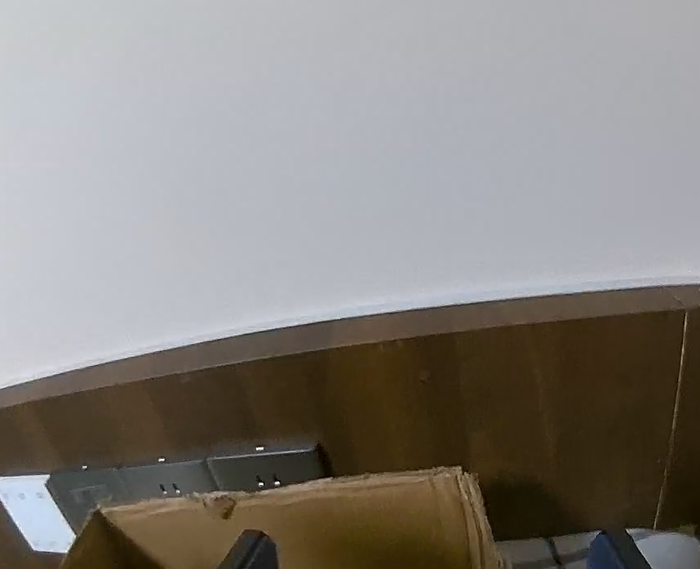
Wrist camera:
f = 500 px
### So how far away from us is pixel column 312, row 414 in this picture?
It's roughly 31.2 centimeters from the lens.

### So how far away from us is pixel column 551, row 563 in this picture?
It's roughly 29.7 centimeters from the lens.

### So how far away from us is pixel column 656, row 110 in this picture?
It's roughly 26.8 centimeters from the lens.

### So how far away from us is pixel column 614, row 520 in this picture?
It's roughly 30.9 centimeters from the lens.

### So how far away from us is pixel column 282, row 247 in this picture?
It's roughly 32.9 centimeters from the lens.

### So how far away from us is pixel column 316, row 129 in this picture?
It's roughly 30.4 centimeters from the lens.

